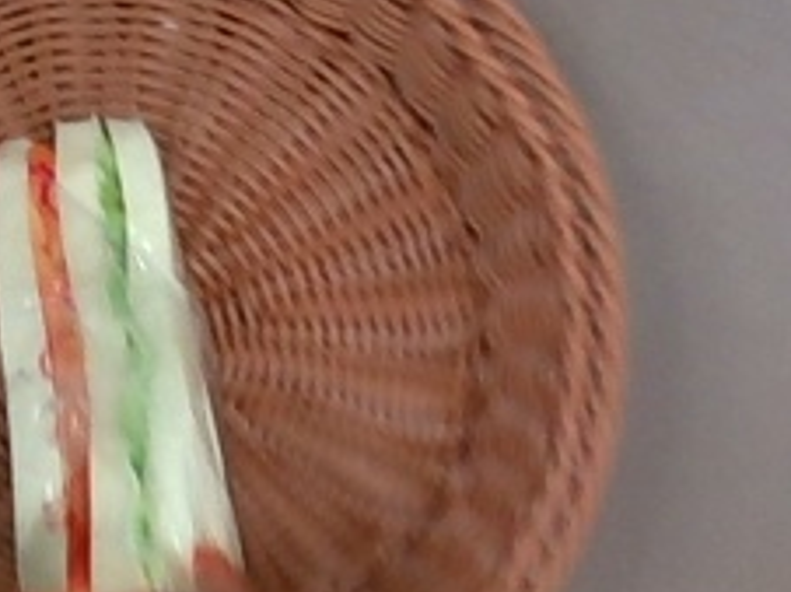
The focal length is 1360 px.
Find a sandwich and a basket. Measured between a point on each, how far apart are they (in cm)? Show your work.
Sandwich: pixel (106, 383), depth ~ 35.2 cm
Basket: pixel (418, 43), depth ~ 37.6 cm
Offset across the image ~ 12.6 cm
Depth offset = 37.6 - 35.2 = 2.4 cm
Total distance = sqrt(offset across the image**2 + depth offset**2) = sqrt(12.6**2 + 2.4**2) = 12.8 cm
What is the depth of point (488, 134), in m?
0.378
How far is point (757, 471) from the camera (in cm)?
43.7
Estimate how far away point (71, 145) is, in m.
0.386
